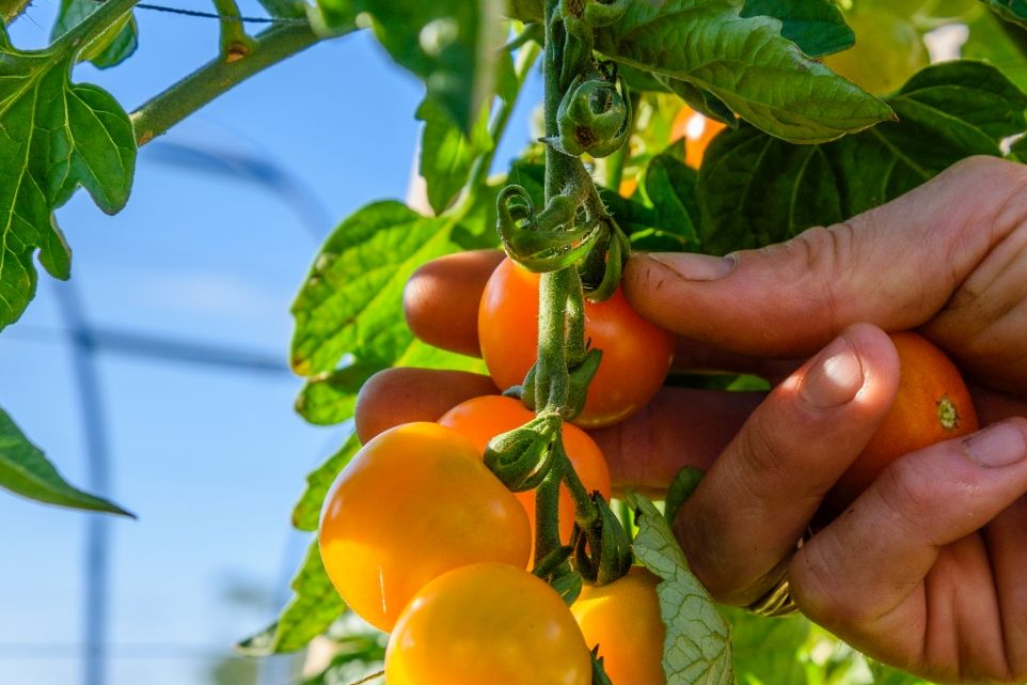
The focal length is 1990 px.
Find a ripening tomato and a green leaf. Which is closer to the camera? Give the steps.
Ripening tomato: at (414, 518), depth ~ 32.6 cm
Green leaf: at (860, 160), depth ~ 43.0 cm
Compare the depths: 32.6 < 43.0
Closer to the camera: ripening tomato
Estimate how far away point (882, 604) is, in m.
0.433
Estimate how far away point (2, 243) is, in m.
0.363
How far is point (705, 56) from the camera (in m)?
0.331
